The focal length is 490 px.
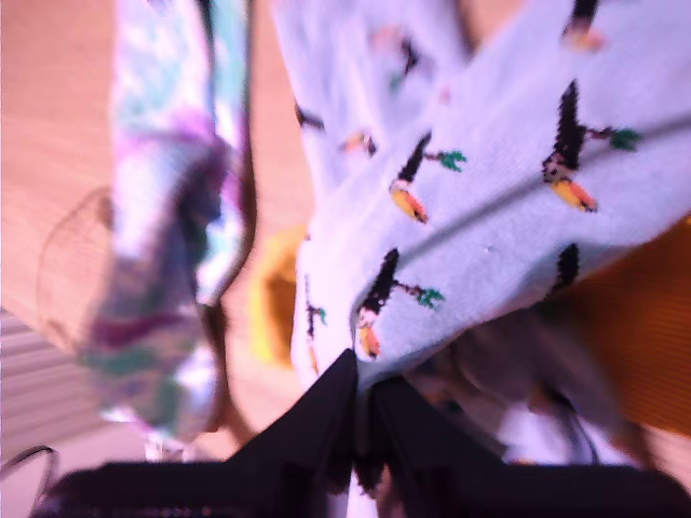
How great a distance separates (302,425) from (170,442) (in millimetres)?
215

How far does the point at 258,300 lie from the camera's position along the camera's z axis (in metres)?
0.21

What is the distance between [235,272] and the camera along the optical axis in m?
0.27

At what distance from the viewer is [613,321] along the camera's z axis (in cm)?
14.8

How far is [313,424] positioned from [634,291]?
10.6cm

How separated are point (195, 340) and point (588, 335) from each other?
200 mm

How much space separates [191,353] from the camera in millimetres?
271

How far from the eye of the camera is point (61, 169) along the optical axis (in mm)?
377

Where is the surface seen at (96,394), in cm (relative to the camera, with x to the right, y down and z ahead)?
(-15.1, 7.8, 28.9)

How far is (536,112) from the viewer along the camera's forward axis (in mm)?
138

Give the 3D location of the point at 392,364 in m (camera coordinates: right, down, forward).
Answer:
(0.010, 0.025, 0.119)

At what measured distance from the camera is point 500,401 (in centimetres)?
16.0

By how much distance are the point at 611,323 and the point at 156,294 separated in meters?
0.21

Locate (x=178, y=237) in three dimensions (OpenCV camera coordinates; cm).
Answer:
(-9.0, -1.2, 25.4)

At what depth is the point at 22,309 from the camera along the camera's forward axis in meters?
0.45

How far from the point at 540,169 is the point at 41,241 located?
1.358 feet

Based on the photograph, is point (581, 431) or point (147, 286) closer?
point (581, 431)

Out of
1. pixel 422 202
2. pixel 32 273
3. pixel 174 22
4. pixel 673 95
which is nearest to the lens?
pixel 673 95

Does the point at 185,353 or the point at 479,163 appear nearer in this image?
the point at 479,163

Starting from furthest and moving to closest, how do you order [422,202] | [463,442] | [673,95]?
[422,202], [673,95], [463,442]

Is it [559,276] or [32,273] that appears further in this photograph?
[32,273]

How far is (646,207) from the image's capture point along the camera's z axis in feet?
0.43

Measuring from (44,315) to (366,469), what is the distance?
0.41 meters
